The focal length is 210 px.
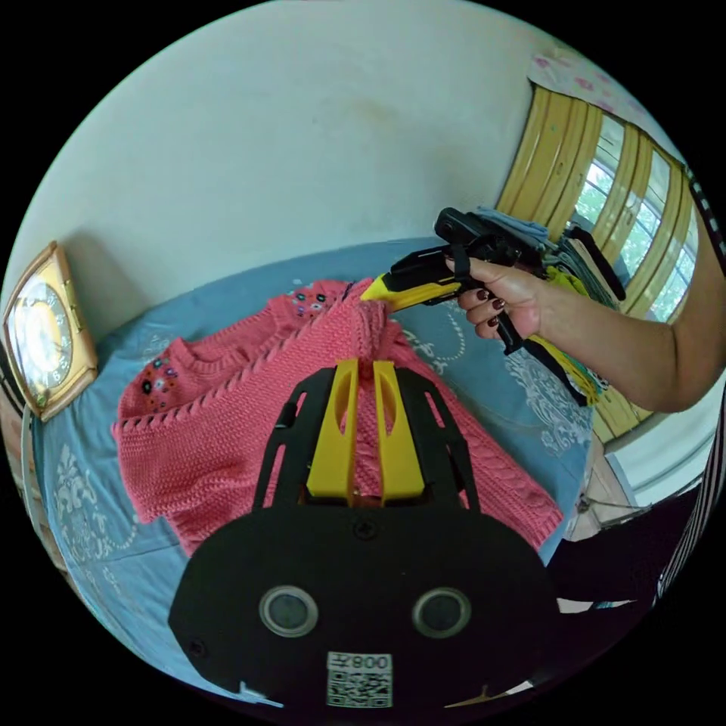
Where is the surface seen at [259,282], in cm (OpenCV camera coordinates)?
(-34.0, -27.7, 60.3)

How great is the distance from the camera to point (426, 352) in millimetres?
526

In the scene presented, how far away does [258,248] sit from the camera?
61.8 centimetres

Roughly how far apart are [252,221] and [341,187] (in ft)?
1.135

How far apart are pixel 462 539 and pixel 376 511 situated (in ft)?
0.084

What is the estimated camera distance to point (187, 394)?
346 mm

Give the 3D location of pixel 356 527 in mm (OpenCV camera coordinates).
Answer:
(-2, 43, 48)

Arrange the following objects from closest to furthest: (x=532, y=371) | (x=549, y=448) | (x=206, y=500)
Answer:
(x=206, y=500)
(x=549, y=448)
(x=532, y=371)

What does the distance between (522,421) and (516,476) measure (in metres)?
0.161

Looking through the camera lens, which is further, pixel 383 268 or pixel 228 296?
pixel 383 268

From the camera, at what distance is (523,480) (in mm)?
332

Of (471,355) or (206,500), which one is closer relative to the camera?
(206,500)

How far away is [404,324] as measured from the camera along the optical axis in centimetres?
57.6

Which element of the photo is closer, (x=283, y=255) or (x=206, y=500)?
(x=206, y=500)

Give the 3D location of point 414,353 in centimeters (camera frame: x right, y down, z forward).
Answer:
(11.5, -3.6, 49.7)

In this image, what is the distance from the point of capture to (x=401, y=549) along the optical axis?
0.139 feet

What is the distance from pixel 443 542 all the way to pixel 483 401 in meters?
0.497

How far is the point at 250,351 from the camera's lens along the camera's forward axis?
0.425 metres

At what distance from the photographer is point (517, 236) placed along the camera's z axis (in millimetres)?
801

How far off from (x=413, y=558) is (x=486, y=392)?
527mm

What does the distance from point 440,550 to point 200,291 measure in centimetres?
81.3

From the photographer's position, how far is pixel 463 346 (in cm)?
56.1

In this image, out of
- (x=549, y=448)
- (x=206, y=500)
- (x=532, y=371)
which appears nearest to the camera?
(x=206, y=500)
